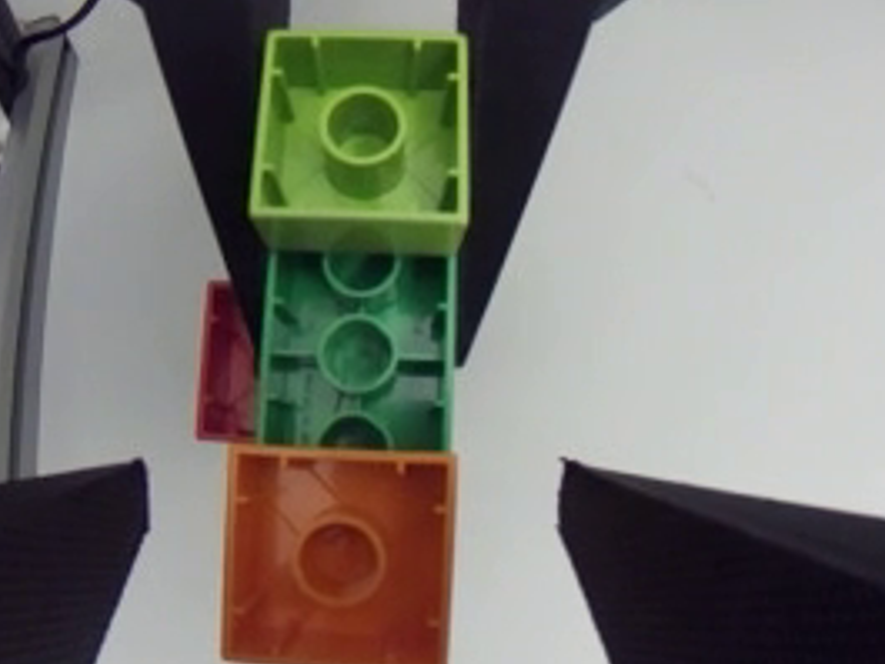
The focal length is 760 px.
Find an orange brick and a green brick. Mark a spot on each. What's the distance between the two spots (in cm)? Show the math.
Orange brick: pixel (338, 522), depth ≈ 10.6 cm
Green brick: pixel (362, 305), depth ≈ 12.2 cm
Offset in the image plane ≈ 3.1 cm
Depth offset = 12.2 − 10.6 = 1.6 cm
Total distance = √(offset in the image plane² + depth offset²) = √(3.1² + 1.6²) = 3.5 cm
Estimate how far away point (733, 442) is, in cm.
26.8
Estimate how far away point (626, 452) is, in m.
0.271
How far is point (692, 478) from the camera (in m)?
0.263
